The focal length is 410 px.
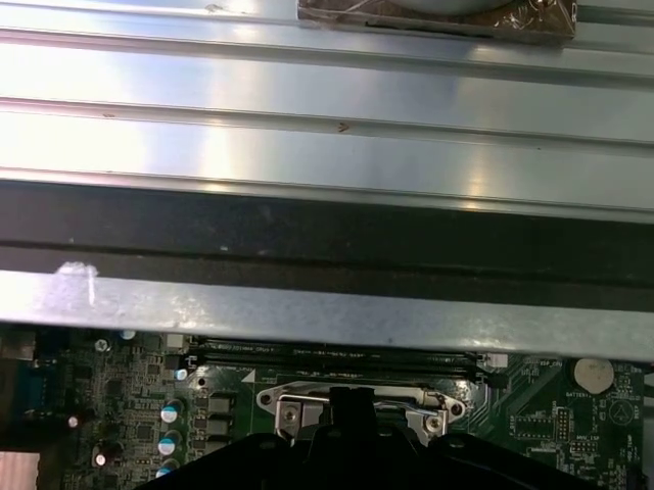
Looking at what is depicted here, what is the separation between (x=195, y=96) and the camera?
231mm

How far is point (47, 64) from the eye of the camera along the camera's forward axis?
0.749 ft

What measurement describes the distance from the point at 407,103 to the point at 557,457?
0.666ft

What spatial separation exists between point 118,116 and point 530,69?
0.240 metres

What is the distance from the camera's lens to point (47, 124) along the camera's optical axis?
228mm

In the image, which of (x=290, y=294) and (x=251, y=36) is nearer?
(x=290, y=294)

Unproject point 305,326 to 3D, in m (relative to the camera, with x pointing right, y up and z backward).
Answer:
(-0.003, -0.010, -0.053)

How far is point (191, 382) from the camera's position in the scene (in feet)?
0.647

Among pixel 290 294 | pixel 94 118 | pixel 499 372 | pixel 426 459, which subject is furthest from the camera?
pixel 94 118

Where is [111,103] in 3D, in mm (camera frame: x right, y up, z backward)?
(-121, 83, -229)

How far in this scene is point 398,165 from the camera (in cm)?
23.4

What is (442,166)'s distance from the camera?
235 millimetres

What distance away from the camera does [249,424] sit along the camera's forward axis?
0.197 m

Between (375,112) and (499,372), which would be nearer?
(499,372)

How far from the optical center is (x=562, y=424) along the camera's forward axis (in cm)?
20.1

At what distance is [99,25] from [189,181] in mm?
104

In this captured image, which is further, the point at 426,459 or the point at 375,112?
the point at 375,112

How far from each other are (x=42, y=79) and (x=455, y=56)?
23.7 cm

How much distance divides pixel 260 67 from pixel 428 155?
110mm

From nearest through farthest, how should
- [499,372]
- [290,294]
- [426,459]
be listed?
[290,294]
[426,459]
[499,372]

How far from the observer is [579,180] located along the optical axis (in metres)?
0.234

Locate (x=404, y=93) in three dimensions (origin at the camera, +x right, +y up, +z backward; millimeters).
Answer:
(46, 90, -233)

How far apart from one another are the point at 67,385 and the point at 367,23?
0.250 m
